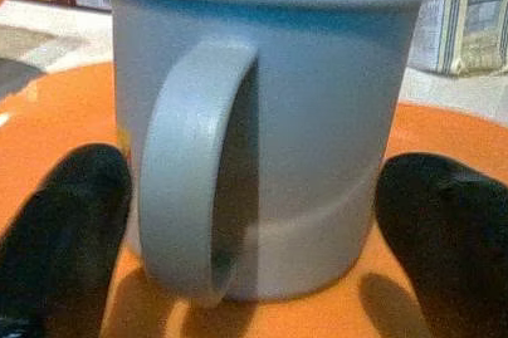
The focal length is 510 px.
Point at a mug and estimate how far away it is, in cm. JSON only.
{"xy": [260, 65], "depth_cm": 9.8}
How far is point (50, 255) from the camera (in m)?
0.07
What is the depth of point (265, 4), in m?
0.09
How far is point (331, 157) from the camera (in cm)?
11.4
